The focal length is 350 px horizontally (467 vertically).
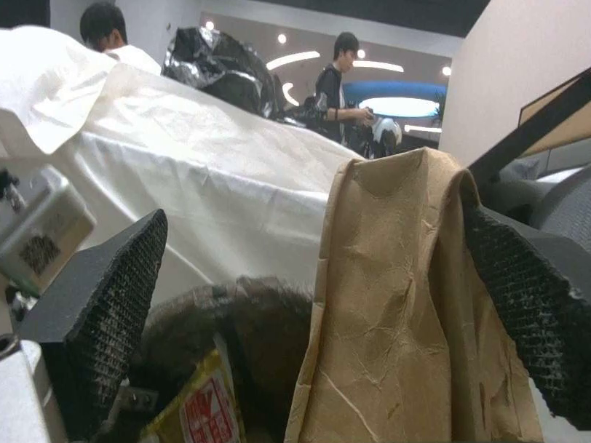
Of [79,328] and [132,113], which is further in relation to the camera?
[132,113]

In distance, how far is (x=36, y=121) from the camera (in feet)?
1.579

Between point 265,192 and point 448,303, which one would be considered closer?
point 448,303

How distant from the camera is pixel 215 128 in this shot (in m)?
0.699

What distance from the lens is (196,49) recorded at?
840 millimetres

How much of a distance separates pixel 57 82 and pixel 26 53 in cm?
4.8

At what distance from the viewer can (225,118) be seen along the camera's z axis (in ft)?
2.360

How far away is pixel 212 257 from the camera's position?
0.471 metres

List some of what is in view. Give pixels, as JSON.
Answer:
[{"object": "yellow wrapper", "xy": [199, 406]}]

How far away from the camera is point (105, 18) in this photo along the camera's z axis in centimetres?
164.4

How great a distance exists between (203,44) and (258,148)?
0.283m

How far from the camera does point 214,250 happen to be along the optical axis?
47.1cm

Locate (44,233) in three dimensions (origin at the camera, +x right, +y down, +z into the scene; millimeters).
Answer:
(-115, 4, 156)

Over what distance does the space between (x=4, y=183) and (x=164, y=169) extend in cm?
32.2

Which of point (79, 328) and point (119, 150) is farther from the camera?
point (119, 150)

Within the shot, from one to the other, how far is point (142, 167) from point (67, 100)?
0.536 ft

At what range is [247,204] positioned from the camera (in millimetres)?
464

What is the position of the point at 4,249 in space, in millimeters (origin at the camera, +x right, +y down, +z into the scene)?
(-126, 9, 147)
